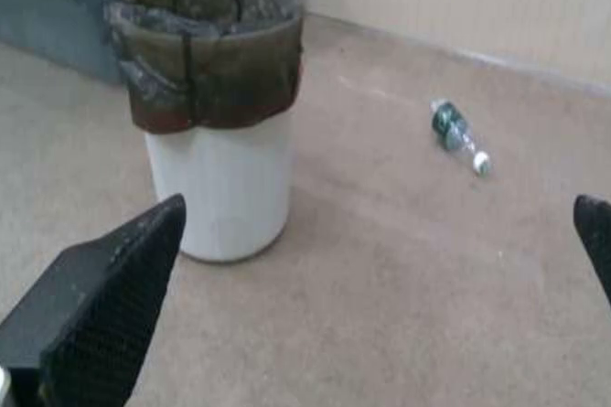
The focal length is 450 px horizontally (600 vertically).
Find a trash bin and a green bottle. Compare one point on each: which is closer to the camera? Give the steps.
Trash bin: pixel (205, 41), depth: about 49.0 cm
Green bottle: pixel (449, 123), depth: about 95.2 cm
Comparison: 49.0 < 95.2
Closer: trash bin
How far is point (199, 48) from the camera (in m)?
0.49
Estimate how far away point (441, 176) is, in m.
0.87
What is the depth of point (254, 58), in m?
0.52
